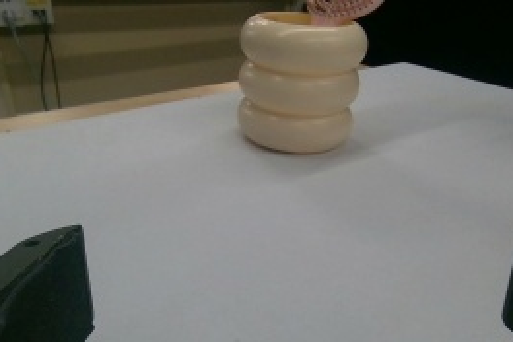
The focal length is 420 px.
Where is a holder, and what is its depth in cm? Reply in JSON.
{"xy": [302, 82], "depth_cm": 32.5}
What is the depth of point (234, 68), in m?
1.756
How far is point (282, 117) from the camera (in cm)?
34.3
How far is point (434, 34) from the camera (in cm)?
86.9
